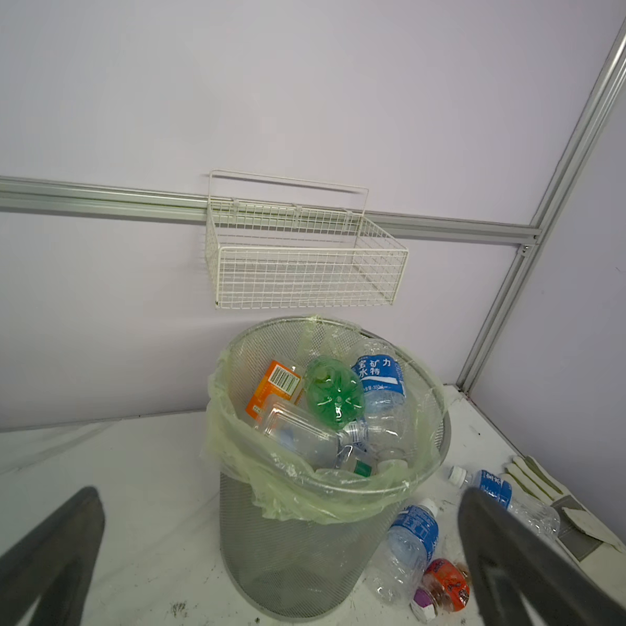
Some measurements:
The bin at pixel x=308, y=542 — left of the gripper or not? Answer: no
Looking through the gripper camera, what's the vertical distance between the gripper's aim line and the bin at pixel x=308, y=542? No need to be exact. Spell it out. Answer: two hundred sixty-nine millimetres down
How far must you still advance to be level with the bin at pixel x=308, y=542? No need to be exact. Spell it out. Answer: one hundred fifty-six millimetres
